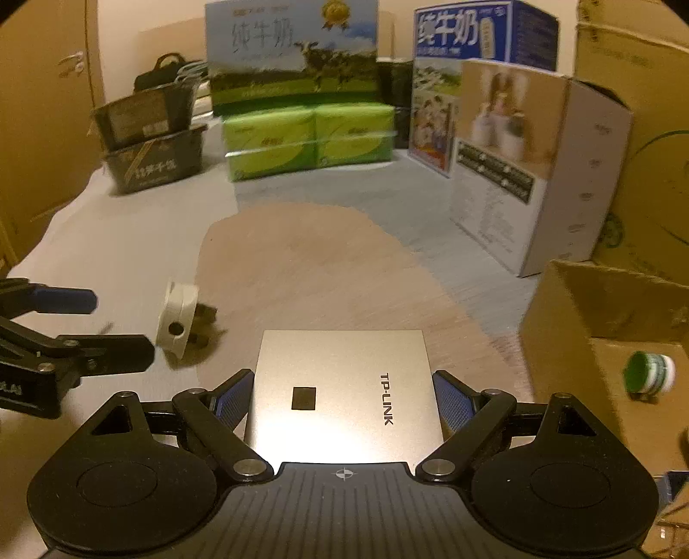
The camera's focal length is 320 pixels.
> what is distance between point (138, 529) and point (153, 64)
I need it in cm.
169.8 centimeters
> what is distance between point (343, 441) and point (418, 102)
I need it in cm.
51.5 centimeters
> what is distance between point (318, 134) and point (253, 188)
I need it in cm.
12.6 centimeters
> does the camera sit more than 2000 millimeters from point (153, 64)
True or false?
false
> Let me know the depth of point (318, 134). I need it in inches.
16.8 inches
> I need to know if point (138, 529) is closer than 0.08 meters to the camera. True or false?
true
